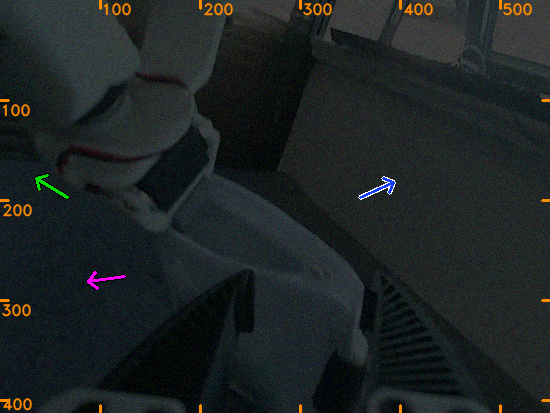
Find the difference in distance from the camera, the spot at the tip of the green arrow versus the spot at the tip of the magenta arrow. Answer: about 11.3 centimeters
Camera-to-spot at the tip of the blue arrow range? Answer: about 62.2 centimeters
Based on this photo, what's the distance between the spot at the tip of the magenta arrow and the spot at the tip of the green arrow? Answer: about 19.7 centimeters
